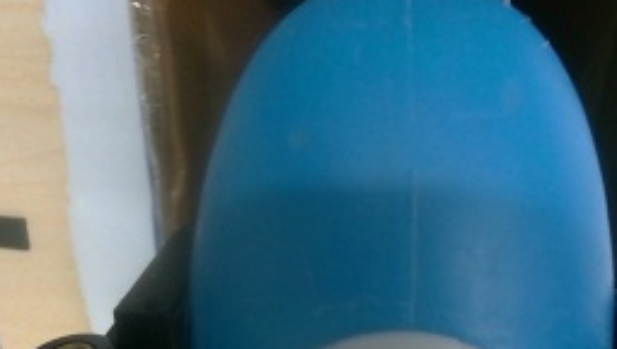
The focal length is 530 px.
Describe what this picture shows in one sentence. A close-up of a smooth, rounded blue plastic object, probably a bottle, with a seam down its middle, beside a whitish strip and a pale wooden surface on the left.
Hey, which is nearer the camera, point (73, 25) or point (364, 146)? Point (364, 146)
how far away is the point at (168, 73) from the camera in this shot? 10 centimeters
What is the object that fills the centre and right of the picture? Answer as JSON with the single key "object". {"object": "rounded plastic container, probably a bottle"}
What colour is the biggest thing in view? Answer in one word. Blue
